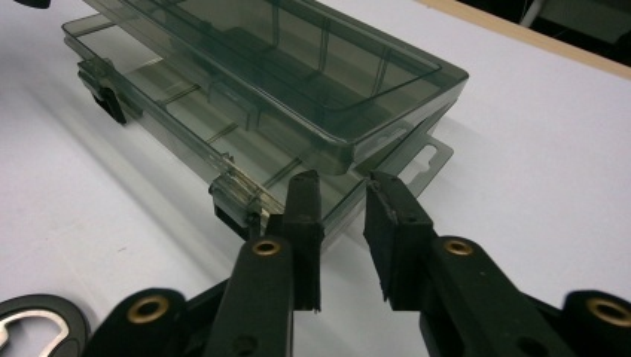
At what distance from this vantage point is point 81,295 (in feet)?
0.44

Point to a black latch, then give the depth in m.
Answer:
[112,101], 0.183 m

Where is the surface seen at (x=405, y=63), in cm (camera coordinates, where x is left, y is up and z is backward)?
(-5.5, 7.0, -19.7)

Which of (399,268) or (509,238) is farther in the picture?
(509,238)

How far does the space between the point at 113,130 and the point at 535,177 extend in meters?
0.26

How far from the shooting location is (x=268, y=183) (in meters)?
0.18

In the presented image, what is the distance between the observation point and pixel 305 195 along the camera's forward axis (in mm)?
88

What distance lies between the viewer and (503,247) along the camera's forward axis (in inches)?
6.52

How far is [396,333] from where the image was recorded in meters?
0.14

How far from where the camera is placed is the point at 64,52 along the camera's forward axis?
23.7 cm

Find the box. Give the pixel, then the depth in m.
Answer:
(298,82), 0.235 m

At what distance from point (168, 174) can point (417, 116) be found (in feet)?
0.44

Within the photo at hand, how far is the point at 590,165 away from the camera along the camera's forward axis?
20.8 cm

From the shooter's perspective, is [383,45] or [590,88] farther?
[590,88]

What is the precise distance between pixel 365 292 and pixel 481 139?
138 mm

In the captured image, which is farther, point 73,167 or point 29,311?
point 73,167

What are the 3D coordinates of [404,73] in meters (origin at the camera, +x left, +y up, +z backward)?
(-0.056, 0.065, -0.201)

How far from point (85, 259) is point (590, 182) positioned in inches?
11.09

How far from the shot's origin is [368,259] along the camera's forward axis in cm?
15.6
